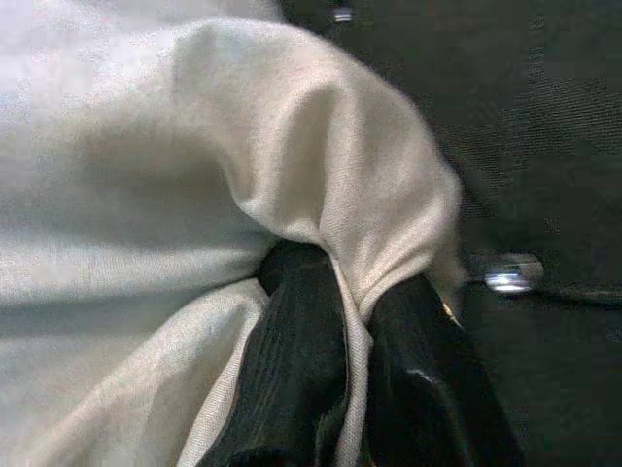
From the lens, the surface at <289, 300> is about 6.8 centimeters away.
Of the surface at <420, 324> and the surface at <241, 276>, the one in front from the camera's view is the surface at <420, 324>.
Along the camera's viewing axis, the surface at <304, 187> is 7.5 centimeters out.
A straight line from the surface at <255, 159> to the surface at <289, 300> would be 2.6 centimeters long.
